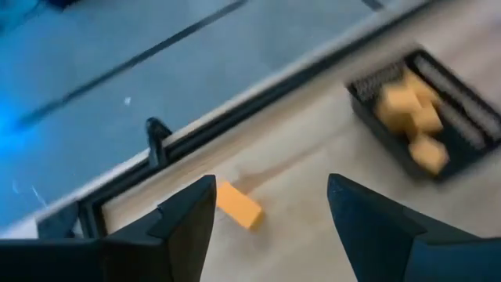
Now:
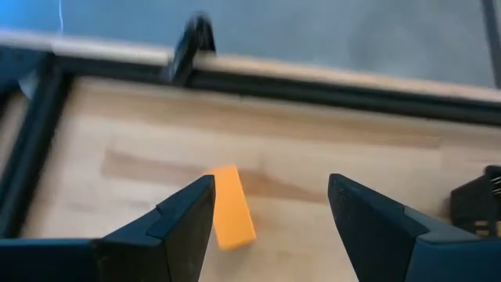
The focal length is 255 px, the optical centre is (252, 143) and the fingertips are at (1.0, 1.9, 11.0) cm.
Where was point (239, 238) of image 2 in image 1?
[252, 216]
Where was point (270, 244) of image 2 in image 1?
[276, 210]
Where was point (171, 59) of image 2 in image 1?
[149, 151]
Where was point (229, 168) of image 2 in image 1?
[223, 184]
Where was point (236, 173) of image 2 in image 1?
[231, 187]
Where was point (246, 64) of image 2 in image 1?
[194, 123]
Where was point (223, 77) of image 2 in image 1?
[186, 141]
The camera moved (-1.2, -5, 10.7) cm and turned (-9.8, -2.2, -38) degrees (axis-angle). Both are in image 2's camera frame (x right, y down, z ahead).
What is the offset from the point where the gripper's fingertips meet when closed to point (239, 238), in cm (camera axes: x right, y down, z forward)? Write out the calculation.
In image 1: (252, 216)
Lens distortion: small
Without the rotation = (252, 216) rotated by (9.8, 2.2, 38) degrees = (231, 162)
Shift in y = 162 - 238 = -76 px
Pixels from centre = 162 - 143 = 19 px
Depth = (focal length × move down - pixels from centre × move ahead) / shift = (255 × (-5) - 19 × 10.7) / (-76) = (-1275 - 203.3) / (-76) = -1478.3 / (-76) = 19.5 cm
Right of the camera = (x - centre x) × depth / focal length = (239 - 252) × 19.5 / 255 = -1.0 cm
Down from the camera = (y - centre y) × depth / focal length = (238 - 143) × 19.5 / 255 = 7.3 cm
From the fingertips = (right, down, depth) - fingertips = (-1.0, 7.3, 19.5) - (1.0, 1.9, 11.0) = (-2.0, 5.4, 8.5) cm
If I closed now, would that point be between the fingertips? no
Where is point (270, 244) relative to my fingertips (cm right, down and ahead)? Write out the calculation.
In image 1: (276, 210)
Lens distortion: small
Without the rotation = (276, 210) rotated by (9.8, 2.2, 38) degrees = (253, 172)
Shift in y = 172 - 244 = -72 px
Pixels from centre = 172 - 143 = 29 px
Depth = (focal length × move down - pixels from centre × move ahead) / shift = (255 × (-5) - 29 × 10.7) / (-72) = (-1275 - 310.3) / (-72) = -1585.3 / (-72) = 22.0 cm
Right of the camera = (x - centre x) × depth / focal length = (270 - 252) × 22.0 / 255 = 1.6 cm
Down from the camera = (y - centre y) × depth / focal length = (244 - 143) × 22.0 / 255 = 8.7 cm
From the fingertips = (right, down, depth) - fingertips = (1.6, 8.7, 22.0) - (1.0, 1.9, 11.0) = (0.6, 6.8, 11.0) cm
If I closed now, would that point be between the fingertips? no
